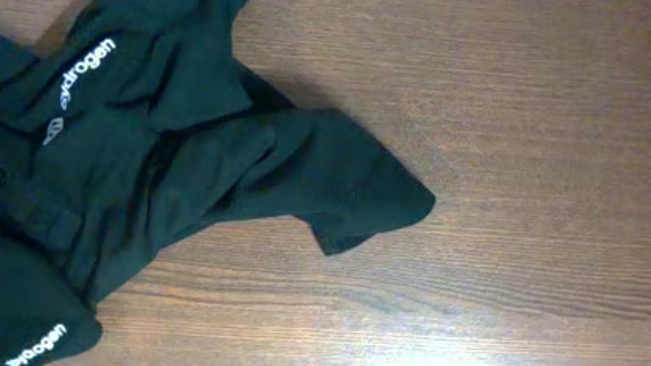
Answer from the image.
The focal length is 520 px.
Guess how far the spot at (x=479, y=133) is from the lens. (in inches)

about 17.3 inches

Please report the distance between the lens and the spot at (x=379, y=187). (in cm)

about 39.0 centimetres

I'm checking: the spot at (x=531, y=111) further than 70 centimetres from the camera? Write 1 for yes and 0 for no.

0

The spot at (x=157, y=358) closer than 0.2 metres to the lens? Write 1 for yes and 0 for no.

0

